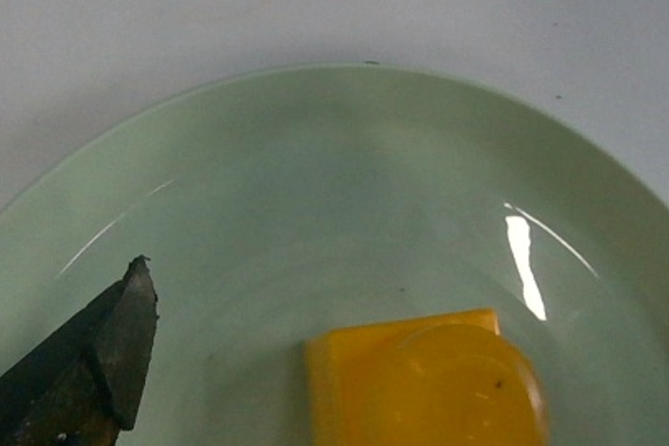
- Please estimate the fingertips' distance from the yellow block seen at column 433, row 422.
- Around 1.7 cm.
